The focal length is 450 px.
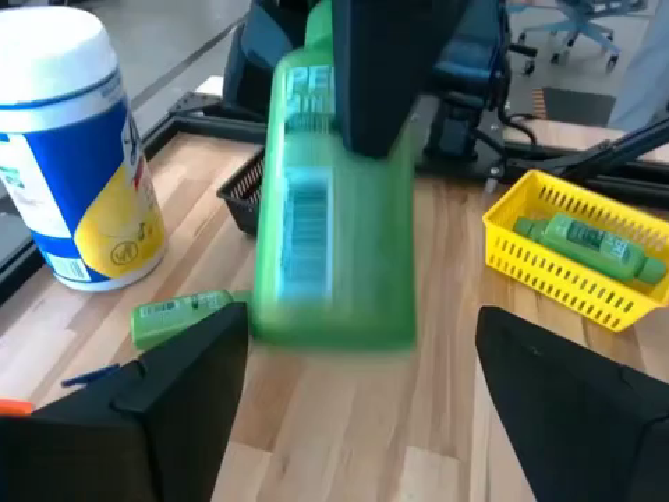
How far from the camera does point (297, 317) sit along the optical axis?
0.094 m

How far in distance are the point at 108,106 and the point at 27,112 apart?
0.052 meters

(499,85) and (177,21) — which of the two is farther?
(177,21)

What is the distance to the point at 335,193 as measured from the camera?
103mm

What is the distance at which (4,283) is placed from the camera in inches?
15.49

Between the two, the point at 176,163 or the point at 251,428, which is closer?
the point at 251,428

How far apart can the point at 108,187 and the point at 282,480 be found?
251 millimetres

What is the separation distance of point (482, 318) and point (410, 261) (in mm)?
22

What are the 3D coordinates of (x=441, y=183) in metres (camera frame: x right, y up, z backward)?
(0.128, 0.081, -0.547)

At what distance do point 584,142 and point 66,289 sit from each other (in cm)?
65.3

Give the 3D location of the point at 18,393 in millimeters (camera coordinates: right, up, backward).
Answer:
(-238, -107, -329)

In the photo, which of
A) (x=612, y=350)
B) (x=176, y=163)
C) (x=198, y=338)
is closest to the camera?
(x=198, y=338)

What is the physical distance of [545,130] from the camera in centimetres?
64.5

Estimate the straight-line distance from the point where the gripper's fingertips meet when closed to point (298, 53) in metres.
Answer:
0.076

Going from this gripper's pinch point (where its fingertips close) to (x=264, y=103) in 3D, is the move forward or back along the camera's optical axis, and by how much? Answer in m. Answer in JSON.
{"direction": "forward", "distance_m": 0.110}

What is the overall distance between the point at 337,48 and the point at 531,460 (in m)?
0.099

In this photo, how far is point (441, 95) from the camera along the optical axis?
51.7 cm

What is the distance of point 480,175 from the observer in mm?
531

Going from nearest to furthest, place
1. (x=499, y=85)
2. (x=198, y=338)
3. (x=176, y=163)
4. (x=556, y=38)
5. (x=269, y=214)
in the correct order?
(x=198, y=338)
(x=269, y=214)
(x=499, y=85)
(x=176, y=163)
(x=556, y=38)

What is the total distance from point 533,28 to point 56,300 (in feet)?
12.806

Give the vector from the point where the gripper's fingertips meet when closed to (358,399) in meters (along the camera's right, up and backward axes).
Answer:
(0.011, -0.091, -0.228)

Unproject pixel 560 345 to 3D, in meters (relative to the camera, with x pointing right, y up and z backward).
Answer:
(0.041, -0.017, -0.083)

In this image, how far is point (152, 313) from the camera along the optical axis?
14.15 inches

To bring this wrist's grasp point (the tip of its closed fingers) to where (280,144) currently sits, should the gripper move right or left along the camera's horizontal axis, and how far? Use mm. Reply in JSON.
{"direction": "left", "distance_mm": 21}

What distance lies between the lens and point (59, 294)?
40.2cm

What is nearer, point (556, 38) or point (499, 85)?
point (499, 85)

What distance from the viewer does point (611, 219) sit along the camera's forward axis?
1.423ft
